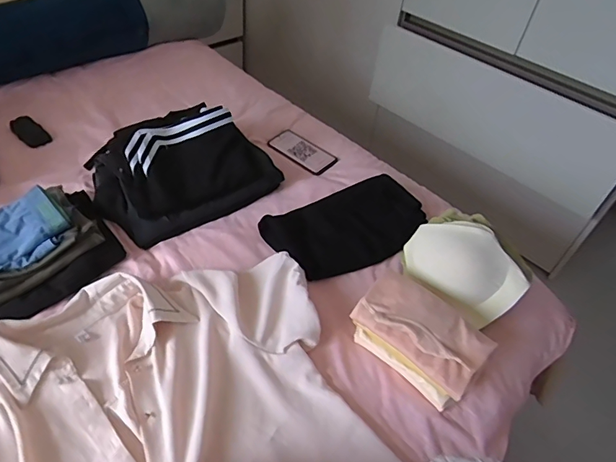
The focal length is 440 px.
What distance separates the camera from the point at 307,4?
184.9 cm

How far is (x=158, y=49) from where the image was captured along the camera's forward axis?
4.267 feet

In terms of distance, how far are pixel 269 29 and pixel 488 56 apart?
1139 millimetres

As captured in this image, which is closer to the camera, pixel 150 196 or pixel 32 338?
pixel 32 338

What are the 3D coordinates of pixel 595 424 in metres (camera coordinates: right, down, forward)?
(0.972, 0.654, 1.543)

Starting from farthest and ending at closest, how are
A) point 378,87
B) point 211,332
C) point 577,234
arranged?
point 378,87 > point 577,234 > point 211,332

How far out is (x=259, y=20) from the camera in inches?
80.82

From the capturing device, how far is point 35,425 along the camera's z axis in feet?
1.79

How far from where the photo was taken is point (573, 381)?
5.191 feet

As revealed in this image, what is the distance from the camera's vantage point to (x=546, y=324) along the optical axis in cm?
78.5

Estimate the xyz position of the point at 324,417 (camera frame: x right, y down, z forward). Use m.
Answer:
(0.022, 0.251, 0.605)

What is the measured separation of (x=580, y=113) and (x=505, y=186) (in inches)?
11.60

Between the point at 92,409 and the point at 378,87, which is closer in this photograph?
the point at 92,409

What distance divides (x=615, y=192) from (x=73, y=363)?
130.4 centimetres

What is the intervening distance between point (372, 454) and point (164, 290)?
0.39m

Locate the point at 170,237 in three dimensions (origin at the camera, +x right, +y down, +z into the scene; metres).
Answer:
(-0.253, 0.011, 0.798)

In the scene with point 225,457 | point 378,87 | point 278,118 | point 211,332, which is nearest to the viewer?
point 225,457

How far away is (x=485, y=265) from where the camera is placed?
2.318 ft

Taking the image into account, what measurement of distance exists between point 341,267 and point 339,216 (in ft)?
0.31

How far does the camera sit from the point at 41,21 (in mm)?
1126

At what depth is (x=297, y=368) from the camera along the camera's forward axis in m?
0.64

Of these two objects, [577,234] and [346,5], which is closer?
[577,234]

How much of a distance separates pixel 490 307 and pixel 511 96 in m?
0.76
